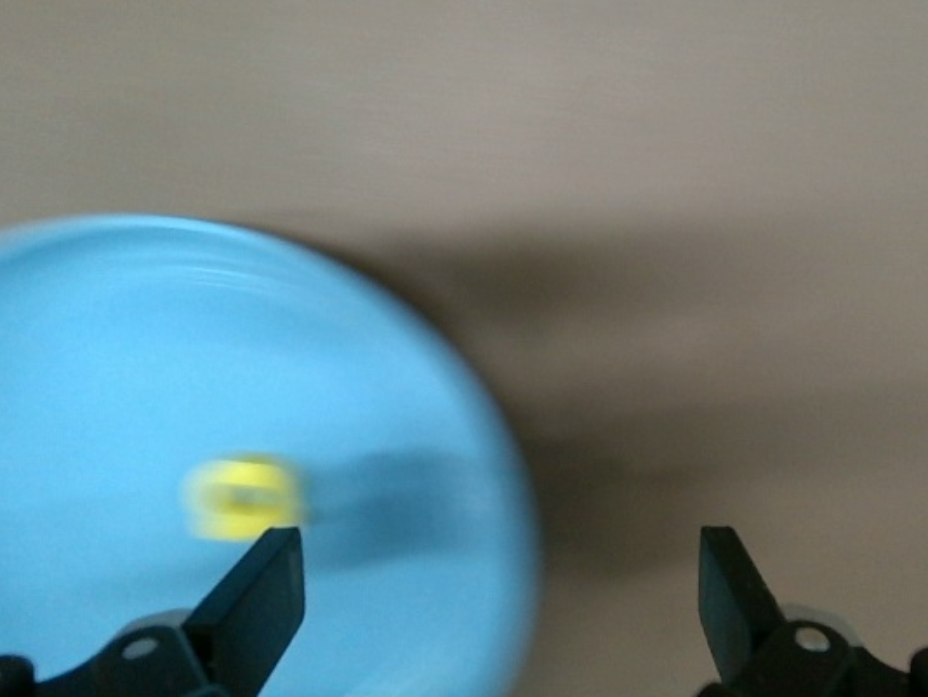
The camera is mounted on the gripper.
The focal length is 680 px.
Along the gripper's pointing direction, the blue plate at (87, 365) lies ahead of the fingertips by 35 mm.
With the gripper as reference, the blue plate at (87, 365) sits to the left.
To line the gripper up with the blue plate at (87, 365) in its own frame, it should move 125 mm left and 36 mm up.
